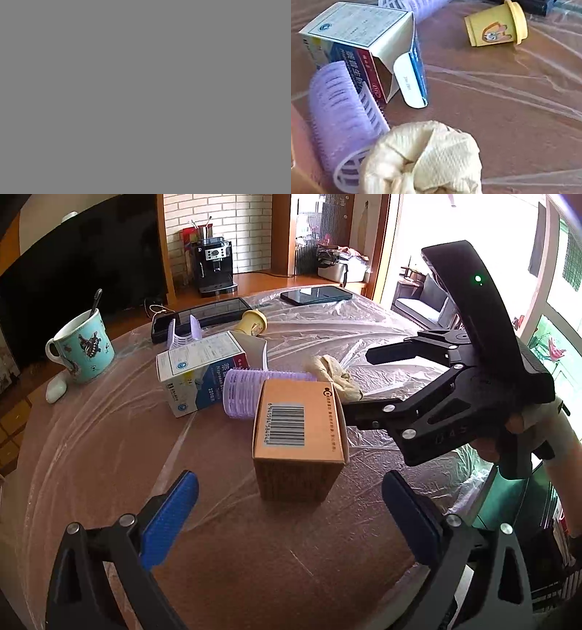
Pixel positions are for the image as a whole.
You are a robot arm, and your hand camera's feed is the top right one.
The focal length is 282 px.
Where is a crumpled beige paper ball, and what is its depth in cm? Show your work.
Pixel: (422, 181)
Endpoints: (359, 181), (481, 188)
Size in the image = √((481 − 359)² + (188 − 181)²) = 122 px
Actual size ≈ 5.1 cm
Depth = focal length × actual size ÷ size in the image = 282 × 5.1 ÷ 122 = 11.8 cm
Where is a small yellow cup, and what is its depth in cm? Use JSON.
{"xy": [497, 29], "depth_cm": 19.5}
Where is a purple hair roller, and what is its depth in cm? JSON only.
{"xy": [347, 122], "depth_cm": 12.3}
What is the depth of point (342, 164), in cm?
11.3
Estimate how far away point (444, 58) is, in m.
0.204
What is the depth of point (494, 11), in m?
0.194
